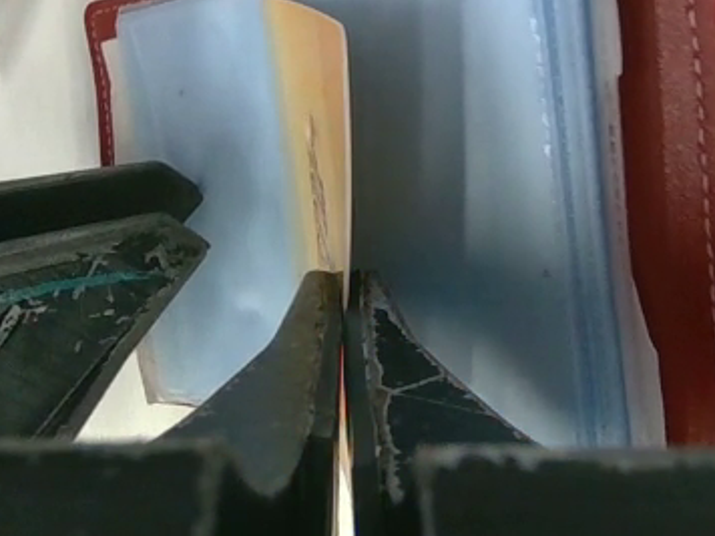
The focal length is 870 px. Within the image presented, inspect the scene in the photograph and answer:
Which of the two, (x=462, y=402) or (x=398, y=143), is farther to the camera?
(x=398, y=143)

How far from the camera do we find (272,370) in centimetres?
9.9

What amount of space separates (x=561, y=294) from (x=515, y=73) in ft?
0.104

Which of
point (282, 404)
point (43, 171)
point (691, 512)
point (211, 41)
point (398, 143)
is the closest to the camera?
point (691, 512)

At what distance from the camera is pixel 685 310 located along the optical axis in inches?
4.49

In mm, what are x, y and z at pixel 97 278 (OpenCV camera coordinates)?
(-51, 2, 172)

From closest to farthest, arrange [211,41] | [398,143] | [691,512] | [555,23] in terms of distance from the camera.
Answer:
[691,512]
[555,23]
[398,143]
[211,41]

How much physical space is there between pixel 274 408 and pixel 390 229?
0.065 meters

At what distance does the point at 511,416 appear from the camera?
13.8 centimetres

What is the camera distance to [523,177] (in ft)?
0.403

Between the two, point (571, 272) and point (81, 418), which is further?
point (81, 418)

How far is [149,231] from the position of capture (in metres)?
0.171

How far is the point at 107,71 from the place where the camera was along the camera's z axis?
0.694 ft

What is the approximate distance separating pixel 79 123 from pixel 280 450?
191mm

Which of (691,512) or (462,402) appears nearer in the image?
(691,512)

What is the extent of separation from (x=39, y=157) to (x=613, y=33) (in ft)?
0.684

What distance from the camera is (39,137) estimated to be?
0.871 feet

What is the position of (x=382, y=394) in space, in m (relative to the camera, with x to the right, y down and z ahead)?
(0.003, 0.013, 0.091)

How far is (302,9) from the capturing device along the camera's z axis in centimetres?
14.4

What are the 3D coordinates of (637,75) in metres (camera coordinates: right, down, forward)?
(0.036, -0.025, 0.111)

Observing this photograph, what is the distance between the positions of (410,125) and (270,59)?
0.037 m

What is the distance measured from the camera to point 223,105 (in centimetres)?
17.5

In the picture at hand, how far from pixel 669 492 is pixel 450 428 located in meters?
0.049
